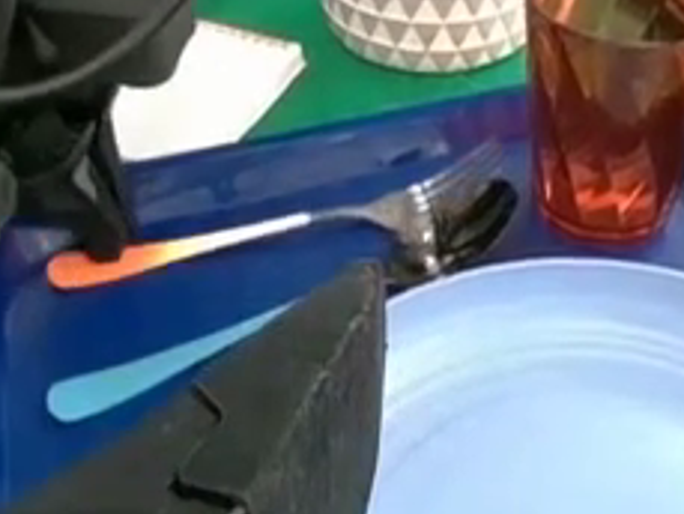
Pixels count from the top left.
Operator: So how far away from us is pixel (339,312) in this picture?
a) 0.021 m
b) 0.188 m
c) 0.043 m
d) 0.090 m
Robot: d
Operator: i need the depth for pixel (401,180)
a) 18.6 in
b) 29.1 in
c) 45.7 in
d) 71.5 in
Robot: a
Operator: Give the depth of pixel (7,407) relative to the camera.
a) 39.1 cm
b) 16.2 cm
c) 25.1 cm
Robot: a
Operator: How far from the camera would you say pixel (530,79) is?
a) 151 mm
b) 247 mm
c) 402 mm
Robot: c
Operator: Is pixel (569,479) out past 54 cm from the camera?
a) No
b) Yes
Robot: a
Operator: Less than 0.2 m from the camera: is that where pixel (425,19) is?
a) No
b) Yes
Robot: a
